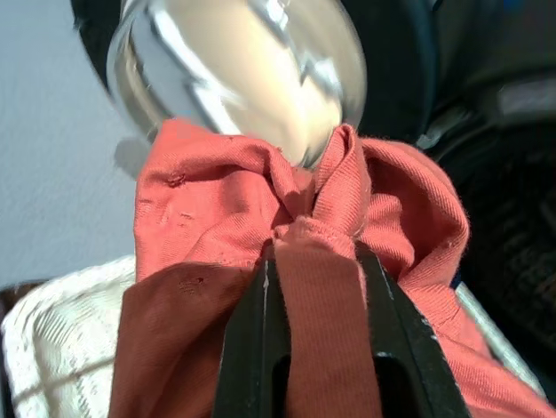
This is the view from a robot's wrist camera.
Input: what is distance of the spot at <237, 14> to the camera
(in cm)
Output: 29.3
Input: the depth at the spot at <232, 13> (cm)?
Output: 29.4
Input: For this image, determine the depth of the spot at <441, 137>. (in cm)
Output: 34.6
